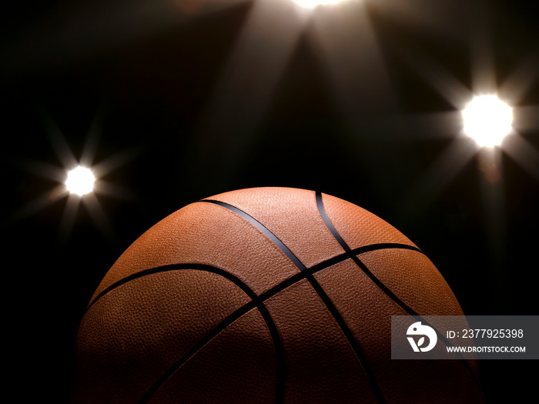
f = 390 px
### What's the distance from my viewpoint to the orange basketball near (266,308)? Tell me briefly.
22.0 centimeters or so.

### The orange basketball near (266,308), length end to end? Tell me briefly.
Probably 21.9 centimeters.

